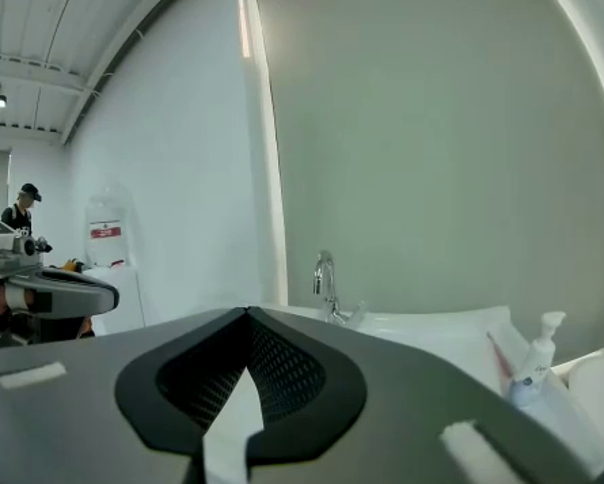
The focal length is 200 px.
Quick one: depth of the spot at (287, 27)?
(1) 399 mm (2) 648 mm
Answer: (2) 648 mm
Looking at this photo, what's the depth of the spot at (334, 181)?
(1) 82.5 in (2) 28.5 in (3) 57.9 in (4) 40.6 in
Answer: (2) 28.5 in
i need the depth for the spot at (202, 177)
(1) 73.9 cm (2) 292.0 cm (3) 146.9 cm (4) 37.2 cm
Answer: (1) 73.9 cm
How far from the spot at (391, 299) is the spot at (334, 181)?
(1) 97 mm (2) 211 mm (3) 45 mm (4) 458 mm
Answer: (4) 458 mm
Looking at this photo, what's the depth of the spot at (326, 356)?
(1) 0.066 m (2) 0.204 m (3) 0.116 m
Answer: (1) 0.066 m
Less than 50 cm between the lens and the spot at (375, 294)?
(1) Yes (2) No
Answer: (2) No
